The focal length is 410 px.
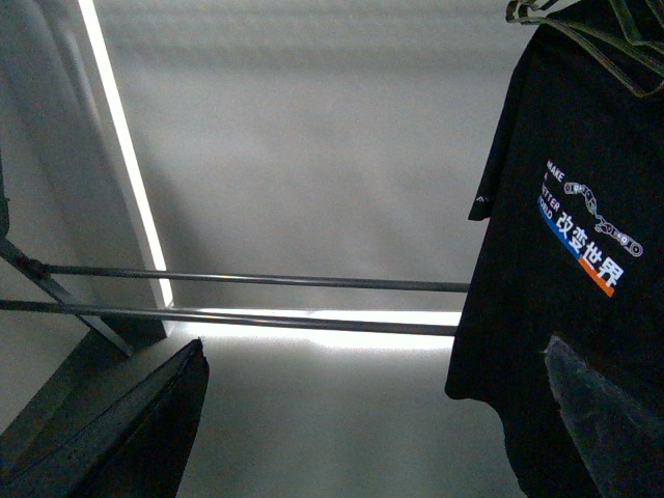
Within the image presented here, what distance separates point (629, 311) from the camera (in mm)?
450

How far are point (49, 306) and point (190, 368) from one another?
1.31 meters

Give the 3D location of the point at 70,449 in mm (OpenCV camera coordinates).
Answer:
(-43, 32, 67)

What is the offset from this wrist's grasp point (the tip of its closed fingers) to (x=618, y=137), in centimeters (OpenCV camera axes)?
(31.2, -15.3, 35.6)

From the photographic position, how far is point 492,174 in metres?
0.71

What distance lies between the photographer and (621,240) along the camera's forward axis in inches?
18.13

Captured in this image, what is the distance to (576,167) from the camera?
53.4cm

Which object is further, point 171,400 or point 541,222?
point 541,222

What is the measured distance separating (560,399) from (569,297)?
54.6 cm

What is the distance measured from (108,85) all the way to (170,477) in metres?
1.65

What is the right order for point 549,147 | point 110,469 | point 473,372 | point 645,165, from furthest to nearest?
point 473,372
point 549,147
point 645,165
point 110,469

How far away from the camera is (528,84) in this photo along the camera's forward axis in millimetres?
629

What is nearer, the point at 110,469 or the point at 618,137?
the point at 110,469

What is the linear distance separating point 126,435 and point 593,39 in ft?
1.71

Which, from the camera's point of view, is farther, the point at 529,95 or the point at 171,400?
the point at 529,95

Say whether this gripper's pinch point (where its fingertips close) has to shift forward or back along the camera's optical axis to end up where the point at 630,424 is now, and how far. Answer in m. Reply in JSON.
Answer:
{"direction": "back", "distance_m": 0.026}

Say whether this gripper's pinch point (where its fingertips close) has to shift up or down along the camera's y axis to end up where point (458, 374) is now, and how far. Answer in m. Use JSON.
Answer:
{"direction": "down", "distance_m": 0.257}

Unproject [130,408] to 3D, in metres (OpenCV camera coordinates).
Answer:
(-0.037, 0.028, 0.075)

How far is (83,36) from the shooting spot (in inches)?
51.67

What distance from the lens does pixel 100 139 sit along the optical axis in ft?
4.93

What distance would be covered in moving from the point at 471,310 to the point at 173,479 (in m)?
0.79

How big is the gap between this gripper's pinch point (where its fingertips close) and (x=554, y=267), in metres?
0.59

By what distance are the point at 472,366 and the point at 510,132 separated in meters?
0.51

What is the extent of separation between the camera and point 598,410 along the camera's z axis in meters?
0.08

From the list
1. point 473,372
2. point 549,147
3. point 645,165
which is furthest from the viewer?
point 473,372

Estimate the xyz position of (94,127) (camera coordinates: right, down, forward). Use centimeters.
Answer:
(-85.6, -45.8, 147.6)

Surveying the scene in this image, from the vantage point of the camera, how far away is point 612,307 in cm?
47.7
